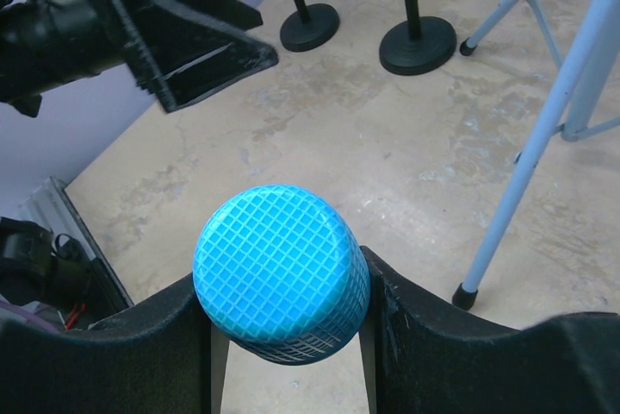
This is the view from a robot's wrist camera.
[INFO] the blue microphone est. width (inches): 2
[INFO] the blue microphone depth (from camera) (inches): 3
